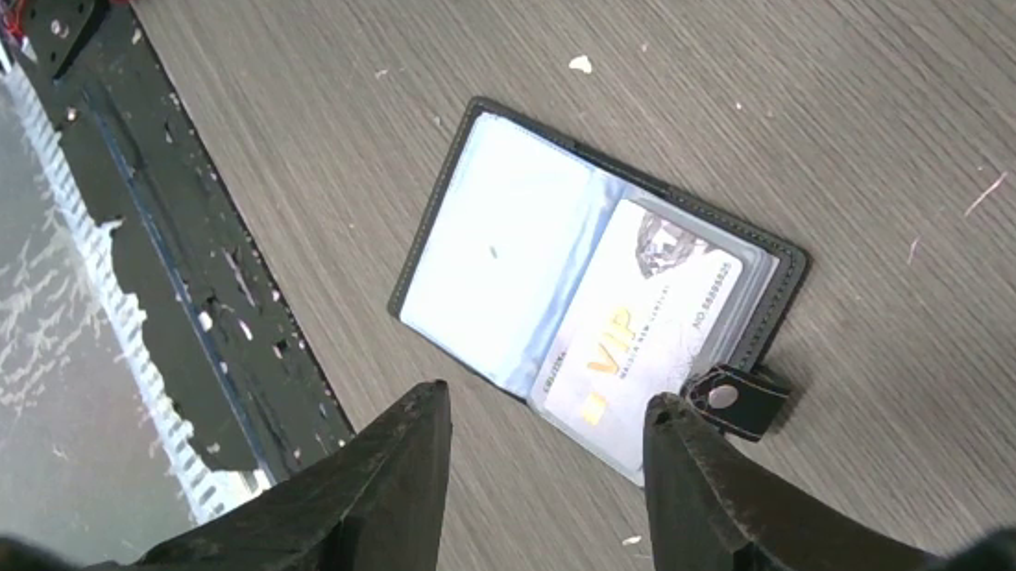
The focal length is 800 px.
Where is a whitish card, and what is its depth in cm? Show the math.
Pixel: (654, 322)
Edge pixels: (578, 441), (684, 228)
Apparent size = sqrt((684 - 578)^2 + (441 - 228)^2) = 238 px
Physical size: about 8.8 cm
Distance from the camera = focal length * physical size / apparent size = 800 * 8.8 / 238 = 29.6 cm
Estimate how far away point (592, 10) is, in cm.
31.0
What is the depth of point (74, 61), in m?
0.50
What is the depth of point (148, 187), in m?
0.46
